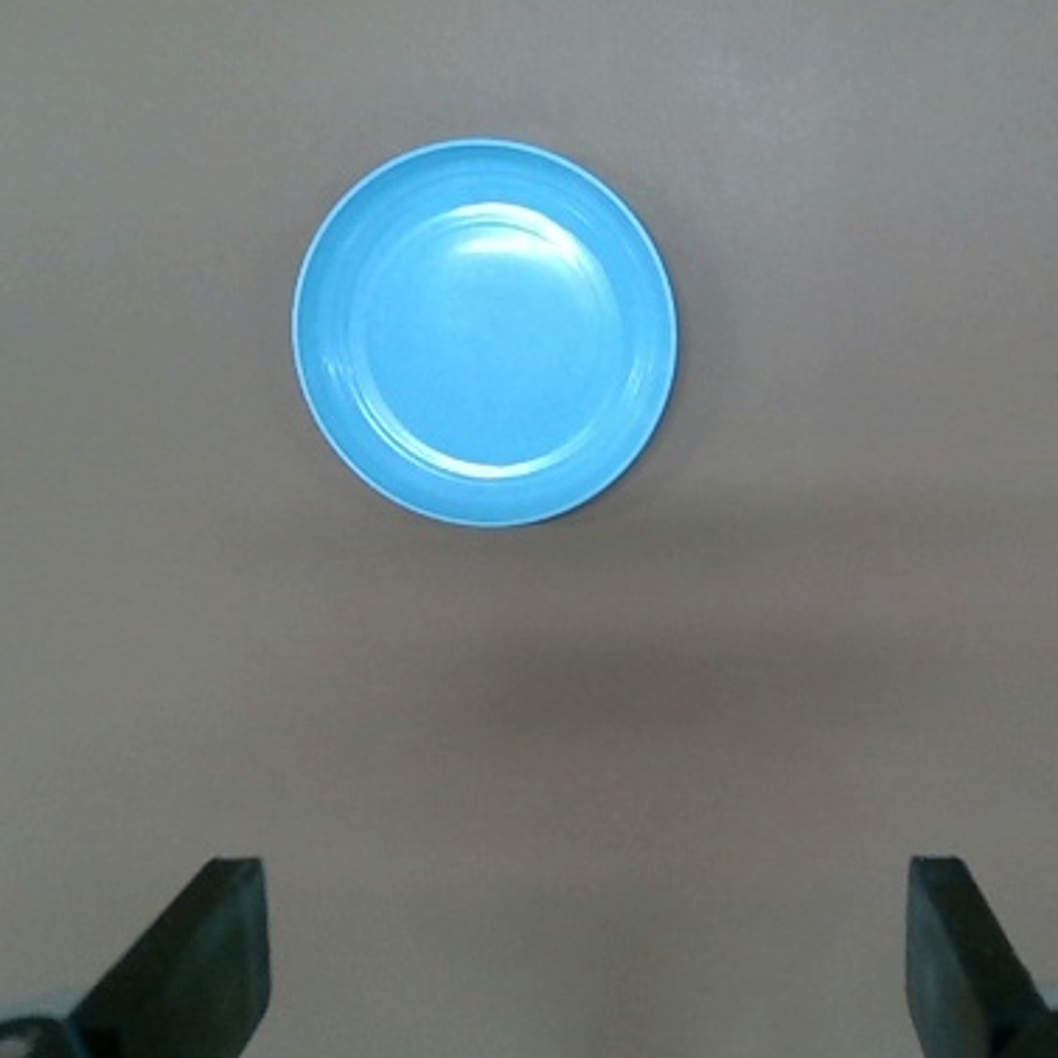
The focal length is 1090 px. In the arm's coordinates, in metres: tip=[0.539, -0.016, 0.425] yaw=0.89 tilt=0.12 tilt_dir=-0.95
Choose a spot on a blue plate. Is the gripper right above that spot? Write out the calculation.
Blue plate: pixel (486, 335)
Where the gripper would land: (666, 420)
Error right in the image ≈ -0.094 m
Error up in the image ≈ 0.048 m
Image right, in the arm's axes = (cos(yaw), sin(yaw)) = (cos(0.89), sin(0.89)) = (0.629, 0.777)
Image up, in the arm's axes = (-sin(yaw), cos(yaw)) = (-0.777, 0.629)
Move = error right × image right + error up × image up = -0.094 × (0.629, 0.777) + 0.048 × (-0.777, 0.629) = (-0.096, -0.043) m
New position = tip + move = (0.539, -0.016) + (-0.096, -0.043) = (0.443, -0.059) m
Length of the move = √((-0.096)² + (-0.043)²) = 0.105 m
Lined up (within 0.02 m)? 0.105 ≥ 0.02, so no
